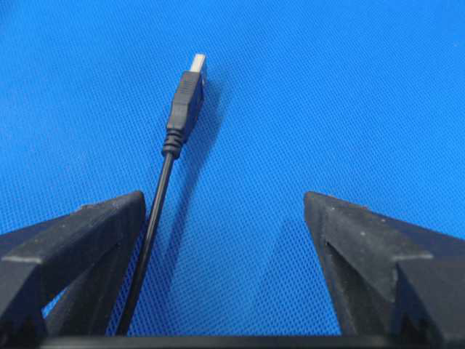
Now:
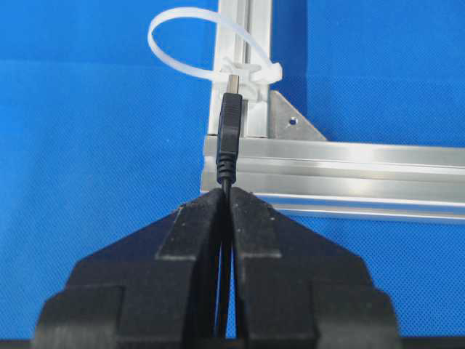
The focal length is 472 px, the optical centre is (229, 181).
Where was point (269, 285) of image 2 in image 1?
on the gripper
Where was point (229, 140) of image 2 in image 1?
moved
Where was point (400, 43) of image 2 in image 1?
out of view
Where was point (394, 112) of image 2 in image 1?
out of view
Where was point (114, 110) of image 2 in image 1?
out of view
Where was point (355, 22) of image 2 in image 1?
out of view
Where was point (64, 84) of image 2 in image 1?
out of view
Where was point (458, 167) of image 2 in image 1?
out of view
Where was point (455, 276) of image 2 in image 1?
out of view
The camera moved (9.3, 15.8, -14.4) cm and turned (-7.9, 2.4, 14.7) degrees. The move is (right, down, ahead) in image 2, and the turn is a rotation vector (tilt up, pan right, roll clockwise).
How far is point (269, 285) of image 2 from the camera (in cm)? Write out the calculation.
In image 1: it moves with the camera, so can't triangulate
Depth ≈ 7.4 cm
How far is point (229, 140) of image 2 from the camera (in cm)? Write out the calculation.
In image 1: it moved, so can't triangulate
Depth ≈ 16.3 cm
